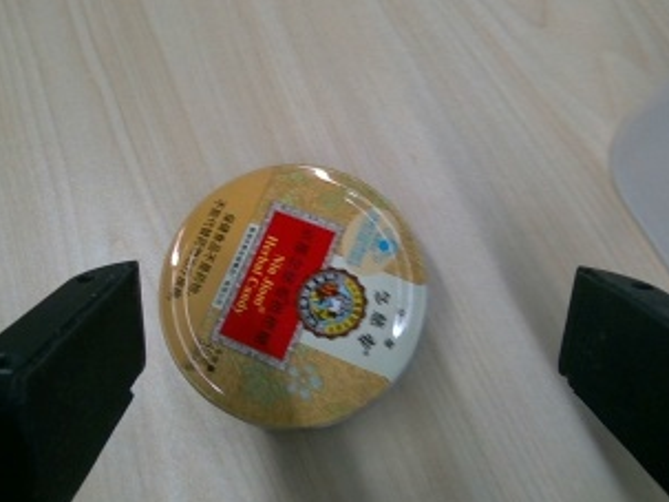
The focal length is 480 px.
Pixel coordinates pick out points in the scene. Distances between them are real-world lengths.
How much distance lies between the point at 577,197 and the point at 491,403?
7.1 centimetres

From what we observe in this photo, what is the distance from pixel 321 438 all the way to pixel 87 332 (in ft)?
0.277

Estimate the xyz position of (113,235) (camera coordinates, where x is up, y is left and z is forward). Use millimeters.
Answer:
(5, 73, 153)

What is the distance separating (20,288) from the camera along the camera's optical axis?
14.8 cm

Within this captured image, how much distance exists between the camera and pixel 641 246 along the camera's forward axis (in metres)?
0.153

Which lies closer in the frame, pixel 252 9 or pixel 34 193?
pixel 34 193

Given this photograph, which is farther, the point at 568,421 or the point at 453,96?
the point at 453,96

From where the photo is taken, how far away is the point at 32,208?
15.6 cm

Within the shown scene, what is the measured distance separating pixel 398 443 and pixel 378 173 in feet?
0.272

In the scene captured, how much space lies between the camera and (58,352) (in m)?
0.063

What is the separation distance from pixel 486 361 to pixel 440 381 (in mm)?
15

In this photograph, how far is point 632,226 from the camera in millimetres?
155

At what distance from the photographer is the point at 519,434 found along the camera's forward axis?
5.38 inches

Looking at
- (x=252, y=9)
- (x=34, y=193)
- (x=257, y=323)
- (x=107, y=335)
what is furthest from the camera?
(x=252, y=9)

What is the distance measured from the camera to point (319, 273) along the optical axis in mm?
125

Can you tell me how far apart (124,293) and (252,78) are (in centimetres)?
11.4

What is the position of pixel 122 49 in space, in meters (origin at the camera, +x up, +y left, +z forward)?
(0.076, 0.080, 0.175)

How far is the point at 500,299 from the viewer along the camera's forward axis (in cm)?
14.8

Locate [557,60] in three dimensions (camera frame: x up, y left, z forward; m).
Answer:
(0.067, -0.078, 0.172)

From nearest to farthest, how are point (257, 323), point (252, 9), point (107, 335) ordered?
point (107, 335) < point (257, 323) < point (252, 9)

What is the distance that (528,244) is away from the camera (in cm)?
15.3

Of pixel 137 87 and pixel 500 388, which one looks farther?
pixel 137 87

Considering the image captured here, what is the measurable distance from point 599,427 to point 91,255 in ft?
0.527
